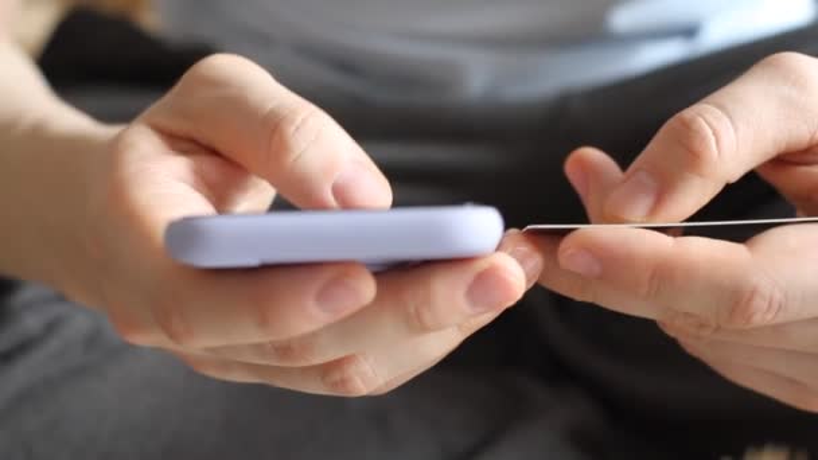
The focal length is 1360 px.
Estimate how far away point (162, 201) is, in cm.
36.4
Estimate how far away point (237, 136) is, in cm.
37.5
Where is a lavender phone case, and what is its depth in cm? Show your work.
Position in the image: (335, 236)
Edge pixels: (166, 244), (502, 230)
Apparent span = √((502 − 166)² + (244 − 230)²) = 336 px
Actual span ≈ 7.5 cm
Distance = focal length × actual span / apparent span = 1360 × 7.5 / 336 = 30.4 cm
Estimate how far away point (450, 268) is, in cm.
33.2
